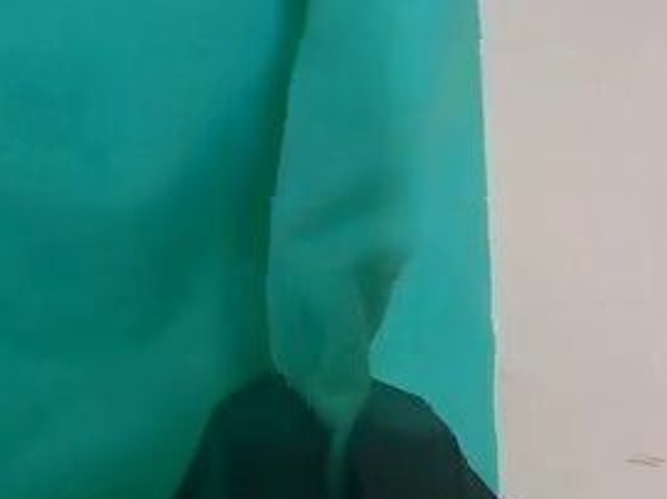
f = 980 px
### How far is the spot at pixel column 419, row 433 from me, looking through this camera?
7.7 cm.

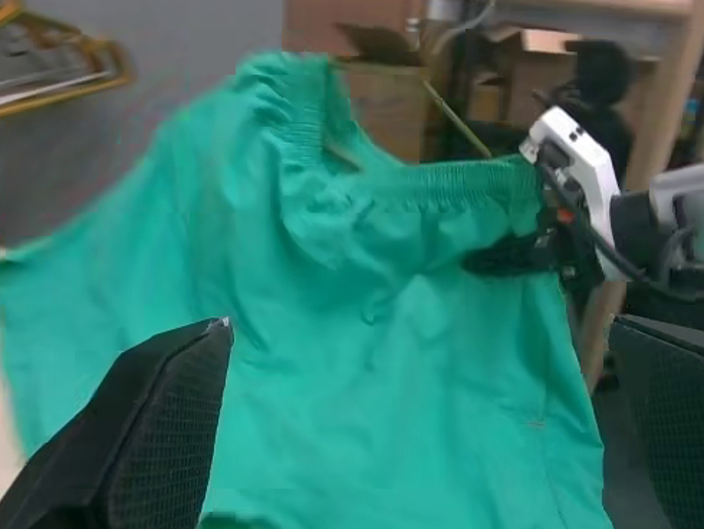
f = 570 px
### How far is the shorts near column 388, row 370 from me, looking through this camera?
38.5 cm.

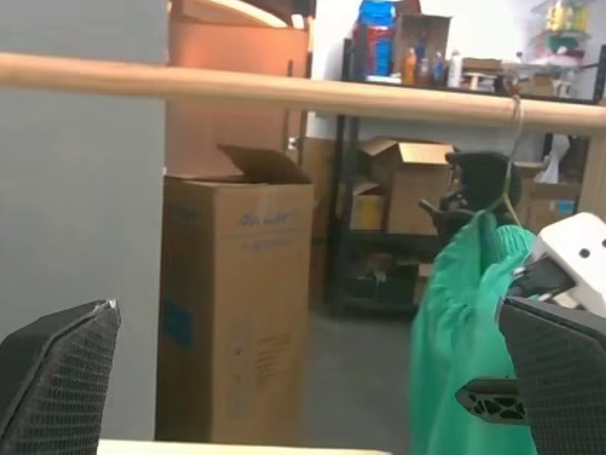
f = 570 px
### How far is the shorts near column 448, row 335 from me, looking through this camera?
44.8 cm.

